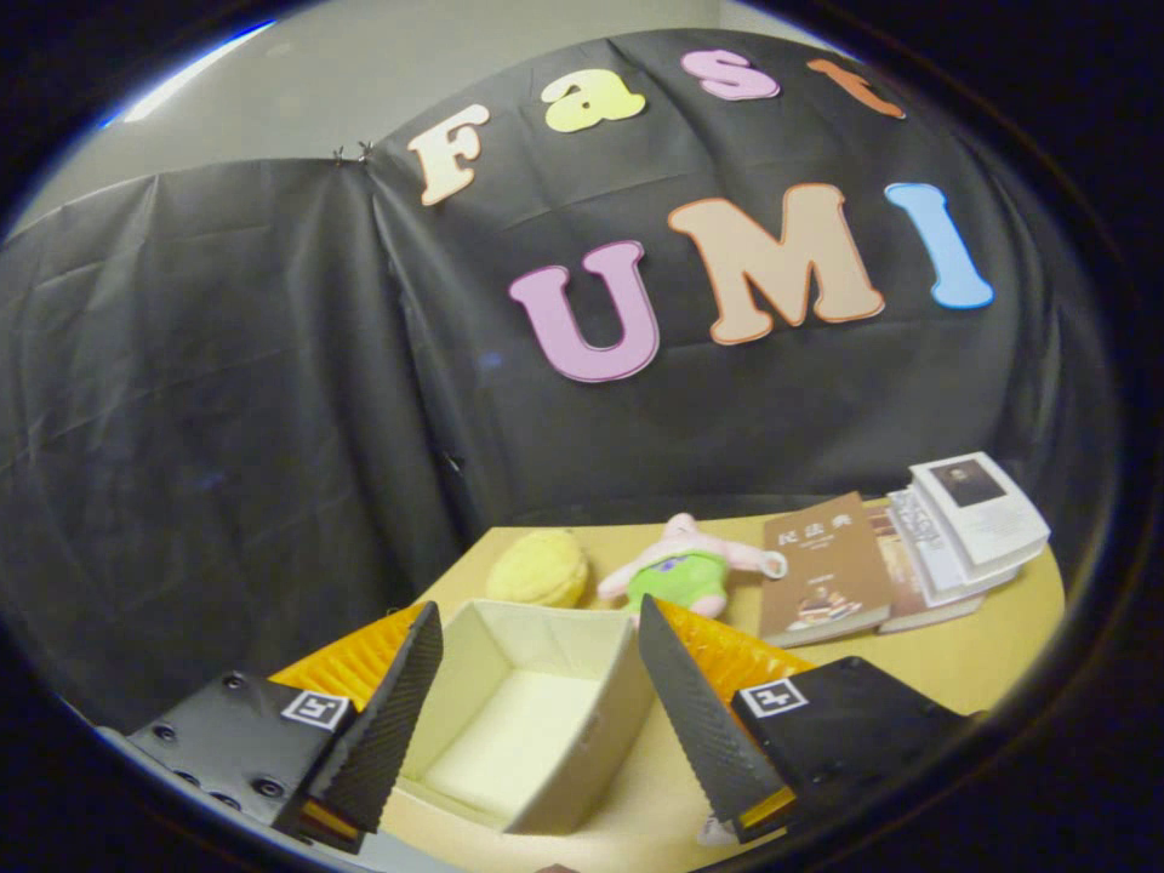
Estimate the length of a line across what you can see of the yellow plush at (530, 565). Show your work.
Physical span ≈ 14.4 cm
Opposite edges: (495, 562), (591, 571)
Span in pixels = √((591 - 495)² + (571 - 562)²) = 96 px
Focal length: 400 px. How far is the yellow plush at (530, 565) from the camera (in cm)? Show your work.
Depth = focal length · physical span / span in pixels = 400 · 14.4 / 96 = 60.0 cm
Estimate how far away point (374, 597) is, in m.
0.799
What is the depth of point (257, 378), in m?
0.665
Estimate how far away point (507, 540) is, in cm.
82.4
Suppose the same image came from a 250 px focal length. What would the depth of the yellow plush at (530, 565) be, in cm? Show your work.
Depth = focal length · physical span / span in pixels = 250 · 14.4 / 96 = 37.5 cm
